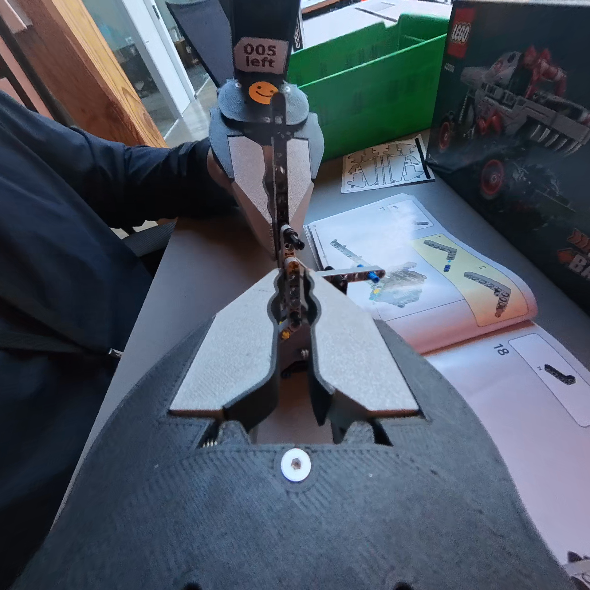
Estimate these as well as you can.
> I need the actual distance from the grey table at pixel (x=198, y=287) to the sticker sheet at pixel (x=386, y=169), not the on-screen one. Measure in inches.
11.4in
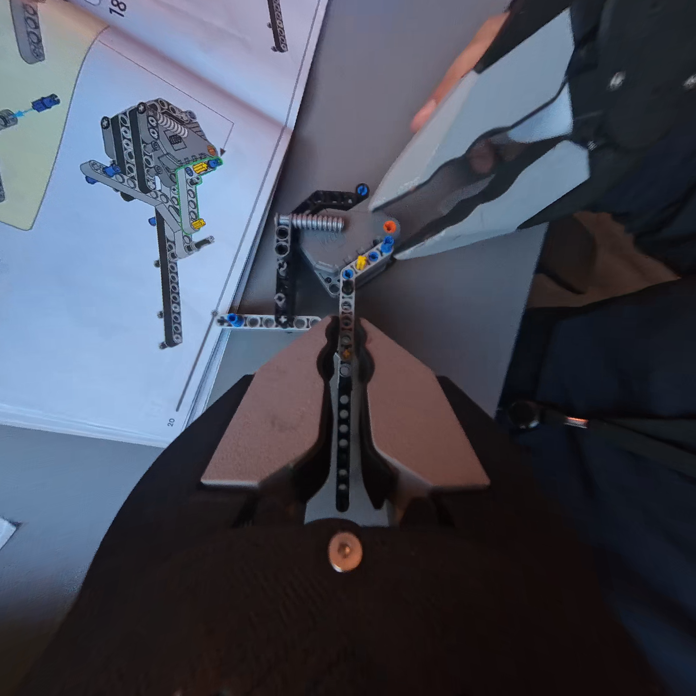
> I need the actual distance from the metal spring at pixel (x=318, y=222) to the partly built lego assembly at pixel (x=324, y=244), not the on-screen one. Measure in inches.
0.4in
